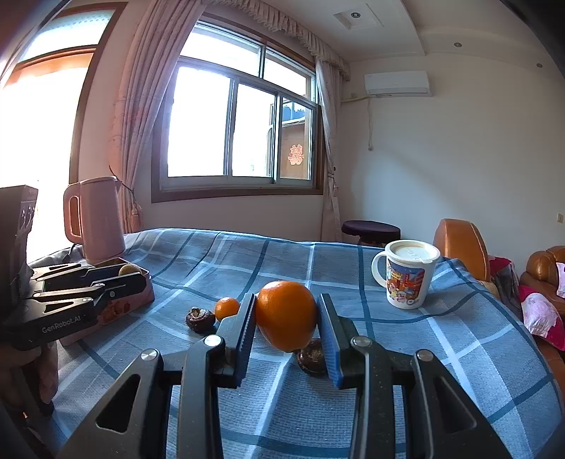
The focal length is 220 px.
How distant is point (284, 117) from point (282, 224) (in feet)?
3.605

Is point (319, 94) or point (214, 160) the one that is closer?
point (214, 160)

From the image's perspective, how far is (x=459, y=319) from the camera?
0.222 meters

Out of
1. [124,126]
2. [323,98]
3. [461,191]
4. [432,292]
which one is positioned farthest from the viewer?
[323,98]

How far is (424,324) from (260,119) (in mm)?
1956

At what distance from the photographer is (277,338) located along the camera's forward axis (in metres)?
0.105

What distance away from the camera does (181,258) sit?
45.7cm

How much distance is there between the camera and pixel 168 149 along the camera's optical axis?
1160 mm

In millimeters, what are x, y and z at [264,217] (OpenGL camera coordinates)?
(-179, 221, -1861)

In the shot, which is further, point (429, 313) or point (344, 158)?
point (344, 158)

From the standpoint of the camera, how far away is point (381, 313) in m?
0.307

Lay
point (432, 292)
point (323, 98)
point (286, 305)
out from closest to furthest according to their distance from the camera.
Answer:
1. point (286, 305)
2. point (432, 292)
3. point (323, 98)

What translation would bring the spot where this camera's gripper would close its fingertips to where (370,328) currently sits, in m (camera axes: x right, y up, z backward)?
(0.118, -0.083, -0.142)

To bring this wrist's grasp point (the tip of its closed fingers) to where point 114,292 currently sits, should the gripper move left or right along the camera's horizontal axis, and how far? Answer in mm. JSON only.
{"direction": "left", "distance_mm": 139}

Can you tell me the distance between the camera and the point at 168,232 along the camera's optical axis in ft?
1.763

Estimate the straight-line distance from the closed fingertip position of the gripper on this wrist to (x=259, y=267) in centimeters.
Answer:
31.1

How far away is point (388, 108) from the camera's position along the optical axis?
1940 millimetres

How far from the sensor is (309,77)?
2.051m

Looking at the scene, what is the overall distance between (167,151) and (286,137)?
49.31 inches

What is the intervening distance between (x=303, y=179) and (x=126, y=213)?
1821mm

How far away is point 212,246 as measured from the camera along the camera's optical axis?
491 millimetres

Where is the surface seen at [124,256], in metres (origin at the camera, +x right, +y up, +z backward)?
(-0.447, -0.037, -0.484)

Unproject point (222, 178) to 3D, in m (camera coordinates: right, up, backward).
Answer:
(-0.470, 0.495, -1.548)

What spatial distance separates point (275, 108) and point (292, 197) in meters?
0.897

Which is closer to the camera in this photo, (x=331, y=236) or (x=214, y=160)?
(x=214, y=160)

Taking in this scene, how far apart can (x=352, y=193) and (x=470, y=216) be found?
1447mm

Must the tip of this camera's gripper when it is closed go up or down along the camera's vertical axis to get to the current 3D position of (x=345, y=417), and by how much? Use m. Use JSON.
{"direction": "down", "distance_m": 0.116}
